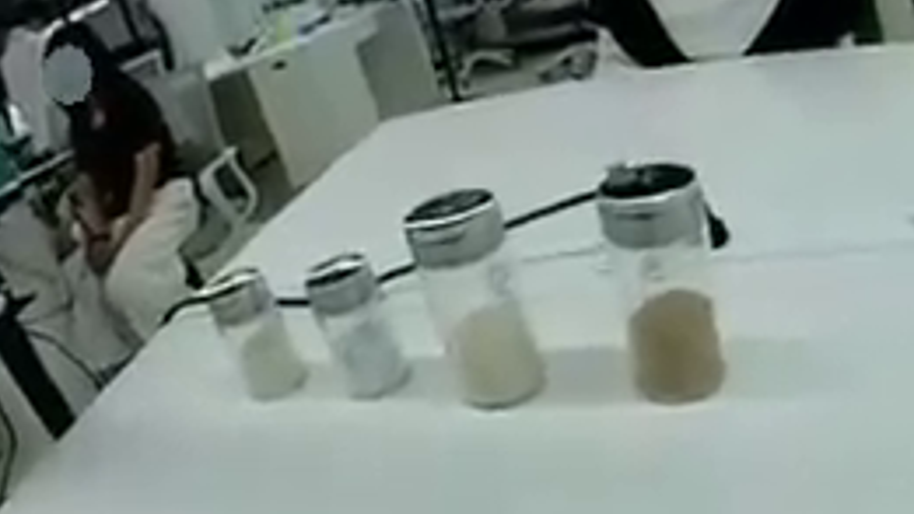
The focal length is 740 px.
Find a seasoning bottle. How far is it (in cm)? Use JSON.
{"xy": [457, 236], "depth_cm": 38.9}
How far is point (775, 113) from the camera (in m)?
0.751
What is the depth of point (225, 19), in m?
5.463
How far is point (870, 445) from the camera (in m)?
0.331
